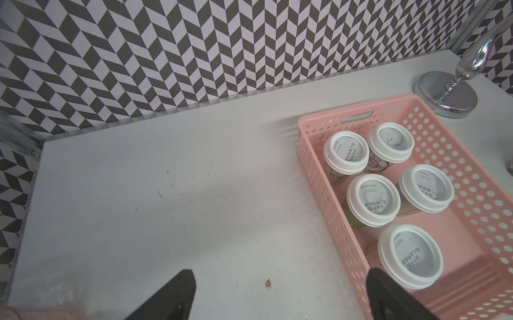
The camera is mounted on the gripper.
Question: Imagine arms parked at each side of the frame. Which arm, right or left, would need to stretch more to reach the yogurt cup located at <371, 204>?
Answer: left

Question: When adding a border on one side to centre the yogurt cup located at <371, 204>, which side gets the border, right or left?
Answer: right

Question: Laying a cloth over one half of the frame, left or right, which half leaves the part of the basket located at <471, 229> covered?
Answer: right

Question: Rotating the image by a half turn, which half holds the white-lidded cup located at <346, 147>, left or right?
Answer: left

